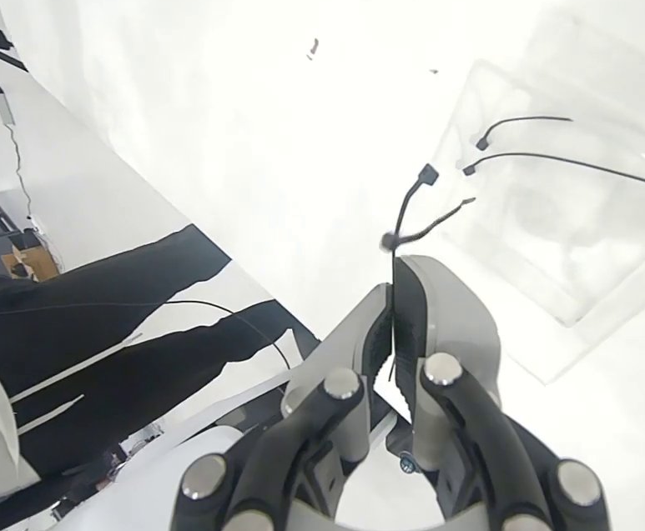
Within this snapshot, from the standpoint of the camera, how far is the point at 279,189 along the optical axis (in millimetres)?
279

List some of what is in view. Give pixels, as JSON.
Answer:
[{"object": "clear tray", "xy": [617, 251]}, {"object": "thin black zip tie", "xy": [427, 174]}]

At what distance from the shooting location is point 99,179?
8.147ft

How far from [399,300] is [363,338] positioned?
0.066 feet

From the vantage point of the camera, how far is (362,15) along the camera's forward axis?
0.180 m

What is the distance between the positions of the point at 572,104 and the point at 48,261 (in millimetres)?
4407

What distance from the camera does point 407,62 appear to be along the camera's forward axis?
0.172 meters

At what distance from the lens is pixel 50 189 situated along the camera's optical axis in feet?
10.516

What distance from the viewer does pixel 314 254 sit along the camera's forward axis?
0.918ft

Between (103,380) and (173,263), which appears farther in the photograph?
(173,263)

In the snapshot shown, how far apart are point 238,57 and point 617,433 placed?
309 mm

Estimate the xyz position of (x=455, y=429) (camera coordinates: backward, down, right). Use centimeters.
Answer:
(-7.3, 3.5, 2.8)

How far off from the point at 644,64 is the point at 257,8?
20.0 cm

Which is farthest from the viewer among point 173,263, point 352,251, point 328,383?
point 173,263

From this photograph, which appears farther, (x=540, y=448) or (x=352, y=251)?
(x=352, y=251)

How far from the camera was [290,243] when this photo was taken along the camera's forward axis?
0.296 m

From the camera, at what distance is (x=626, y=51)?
0.368ft

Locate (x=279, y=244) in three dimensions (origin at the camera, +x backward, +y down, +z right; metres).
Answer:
(-0.307, -0.015, -0.030)
